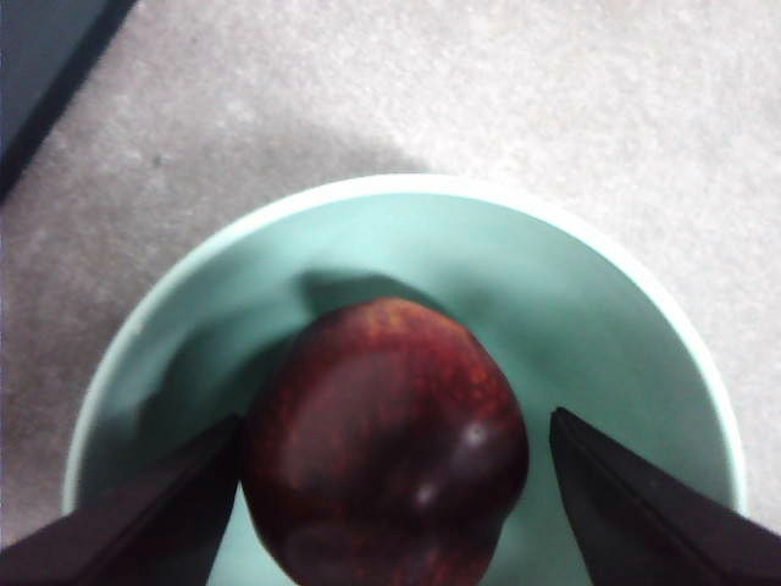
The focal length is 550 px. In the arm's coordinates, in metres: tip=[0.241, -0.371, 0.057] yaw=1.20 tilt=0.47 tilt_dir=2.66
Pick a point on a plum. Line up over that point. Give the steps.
Plum: at (385, 444)
Spot straight below the gripper: (404, 427)
Offset right in the image ≈ -0.004 m
Offset up in the image ≈ 0.000 m
Image right, in the arm's axes = (cos(yaw), sin(yaw)) = (cos(1.20), sin(1.20)) = (0.362, 0.932)
Image up, in the arm's axes = (-sin(yaw), cos(yaw)) = (-0.932, 0.362)
Move = offset right * image right + offset up * image up = -0.004 * (0.362, 0.932) + 0.000 * (-0.932, 0.362) = (-0.001, -0.004) m
Goal = tip + move = (0.241, -0.371) + (-0.001, -0.004) = (0.240, -0.375) m
Distance to move = sqrt((-0.001)^2 + (-0.004)^2) = 0.004 m
Lined up before the move (within 0.02 m)? 0.004 < 0.02, so yes
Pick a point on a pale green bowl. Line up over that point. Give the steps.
Pale green bowl: at (403, 186)
Spot straight below the gripper: (404, 427)
Offset right in the image ≈ -0.002 m
Offset up in the image ≈ 0.046 m
Image right, in the arm's axes = (cos(yaw), sin(yaw)) = (cos(1.20), sin(1.20)) = (0.362, 0.932)
Image up, in the arm's axes = (-sin(yaw), cos(yaw)) = (-0.932, 0.362)
Move = offset right * image right + offset up * image up = -0.002 * (0.362, 0.932) + 0.046 * (-0.932, 0.362) = (-0.044, 0.015) m
Goal = tip + move = (0.241, -0.371) + (-0.044, 0.015) = (0.197, -0.356) m
Distance to move = sqrt((-0.044)^2 + 0.015^2) = 0.046 m
Lined up before the move (within 0.02 m)? 0.046 >= 0.02, so no
